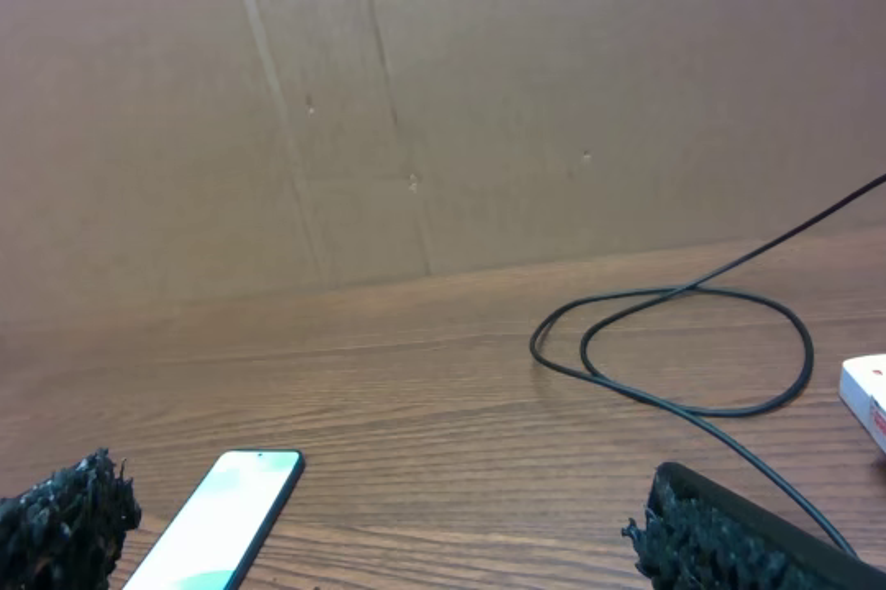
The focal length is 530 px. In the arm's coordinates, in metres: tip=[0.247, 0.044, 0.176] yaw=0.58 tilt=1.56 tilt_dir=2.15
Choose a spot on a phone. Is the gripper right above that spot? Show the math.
Phone: pixel (205, 549)
Where the gripper would land: below the image
Error right in the image ≈ -0.167 m
Error up in the image ≈ 0.163 m
Image right, in the arm's axes = (cos(yaw), sin(yaw)) = (cos(0.58), sin(0.58)) = (0.836, 0.548)
Image up, in the arm's axes = (-sin(yaw), cos(yaw)) = (-0.548, 0.836)
Move = error right · image right + error up · image up = -0.167 · (0.836, 0.548) + 0.163 · (-0.548, 0.836) = (-0.229, 0.045) m
New position = tip + move = (0.247, 0.044) + (-0.229, 0.045) = (0.018, 0.089) m
Length of the move = √((-0.229)² + 0.045²) = 0.233 m
Lined up (within 0.02 m)? 0.233 ≥ 0.02, so no
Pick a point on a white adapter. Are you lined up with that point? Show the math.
White adapter: pixel (880, 387)
Where the gripper would land: below the image
Error right in the image ≈ 0.240 m
Error up in the image ≈ 0.174 m
Image right, in the arm's axes = (cos(yaw), sin(yaw)) = (cos(0.58), sin(0.58)) = (0.836, 0.548)
Image up, in the arm's axes = (-sin(yaw), cos(yaw)) = (-0.548, 0.836)
Move = error right · image right + error up · image up = 0.240 · (0.836, 0.548) + 0.174 · (-0.548, 0.836) = (0.105, 0.277) m
New position = tip + move = (0.247, 0.044) + (0.105, 0.277) = (0.352, 0.321) m
Length of the move = √(0.105² + 0.277²) = 0.296 m
Lined up (within 0.02 m)? 0.296 ≥ 0.02, so no
